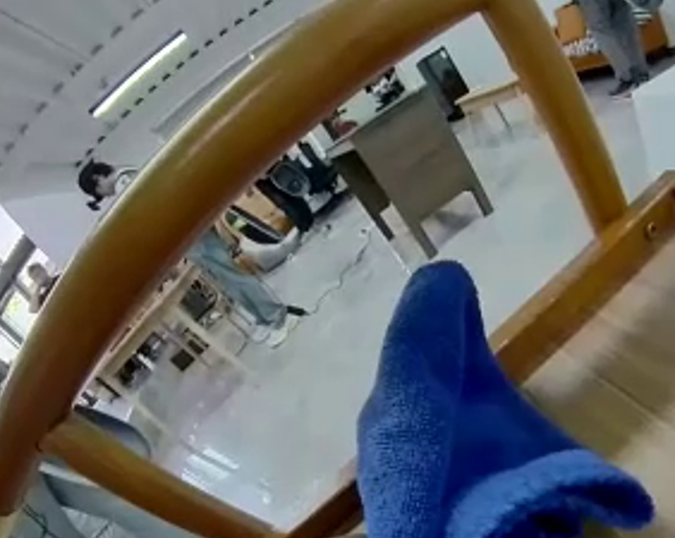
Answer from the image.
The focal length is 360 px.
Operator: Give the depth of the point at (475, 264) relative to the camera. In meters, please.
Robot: 1.62 meters
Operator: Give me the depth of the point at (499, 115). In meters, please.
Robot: 3.56 meters
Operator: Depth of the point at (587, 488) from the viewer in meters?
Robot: 0.06 meters
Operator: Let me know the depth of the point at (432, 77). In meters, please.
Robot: 4.77 meters
